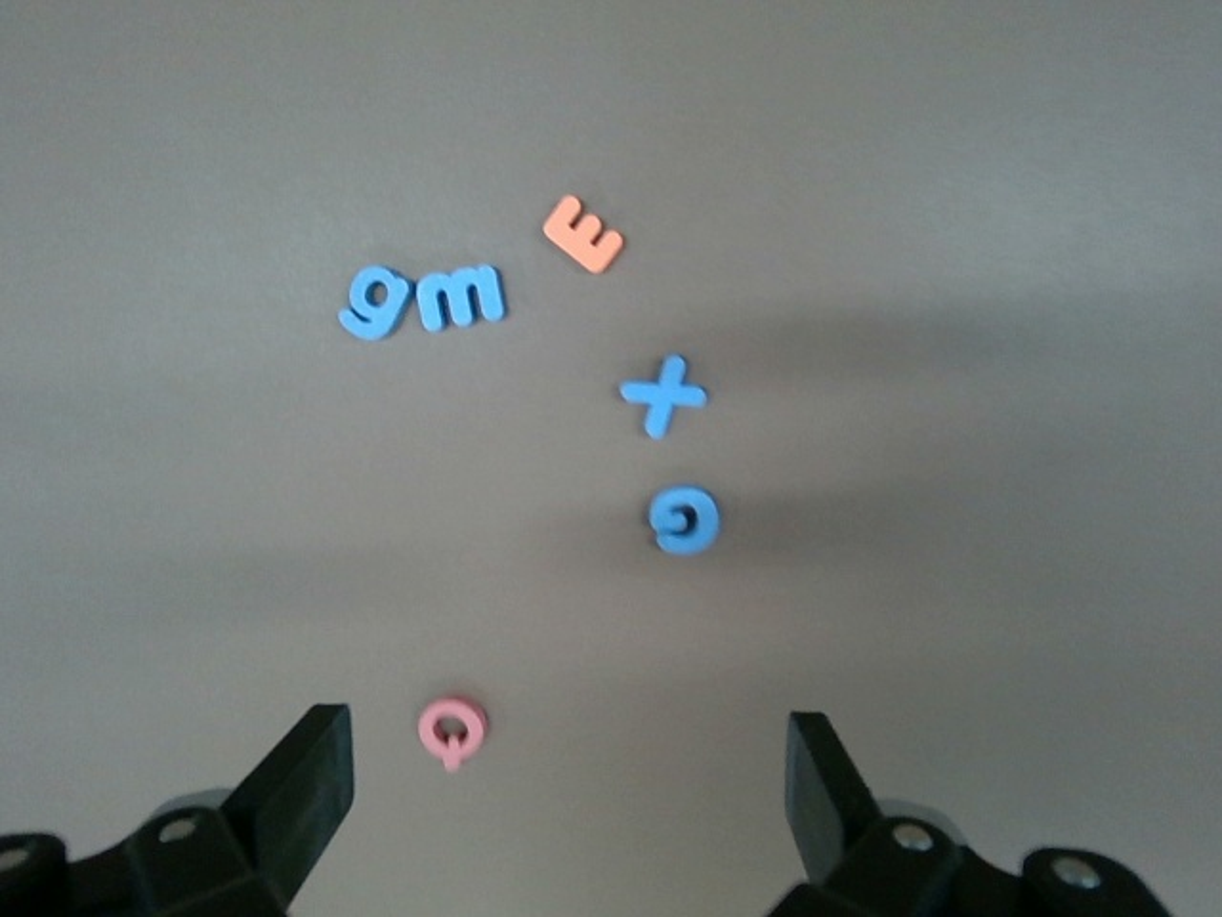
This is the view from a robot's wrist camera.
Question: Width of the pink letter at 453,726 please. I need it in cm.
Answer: 3.4 cm.

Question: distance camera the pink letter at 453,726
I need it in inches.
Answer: 14.9 in.

